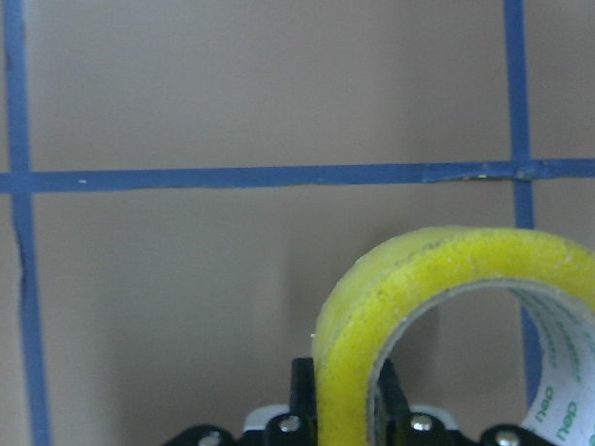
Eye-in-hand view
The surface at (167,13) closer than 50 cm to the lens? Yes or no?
yes

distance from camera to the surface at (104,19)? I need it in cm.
About 22.1 cm from the camera.

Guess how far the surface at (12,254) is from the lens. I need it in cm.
The camera is 21.8 cm from the surface at (12,254).

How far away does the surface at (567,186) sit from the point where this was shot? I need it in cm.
About 22.9 cm from the camera.

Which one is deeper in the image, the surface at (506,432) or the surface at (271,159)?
The farther one is the surface at (271,159).

